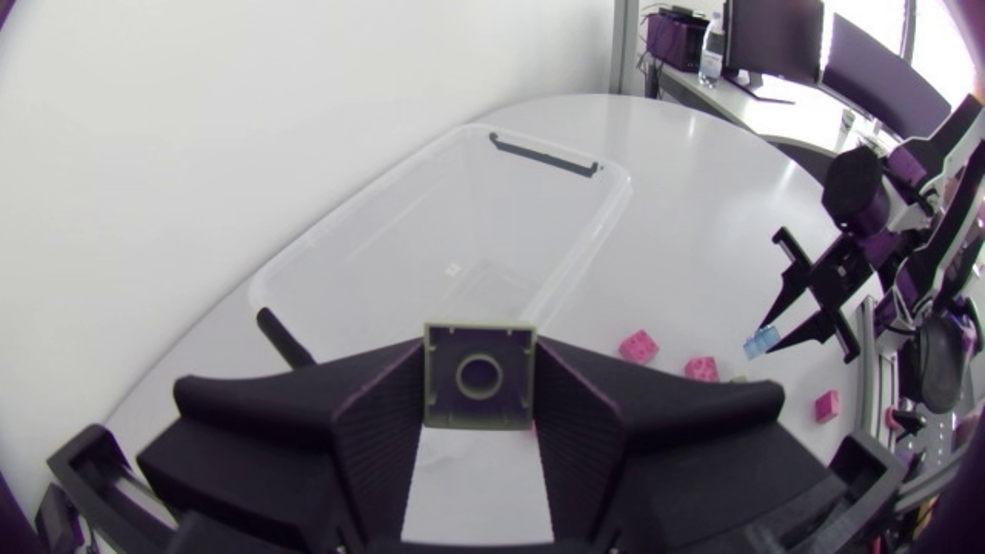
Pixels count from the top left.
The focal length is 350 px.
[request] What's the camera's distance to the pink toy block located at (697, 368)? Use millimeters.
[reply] roughly 297 millimetres
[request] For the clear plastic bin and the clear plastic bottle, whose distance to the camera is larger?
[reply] the clear plastic bottle
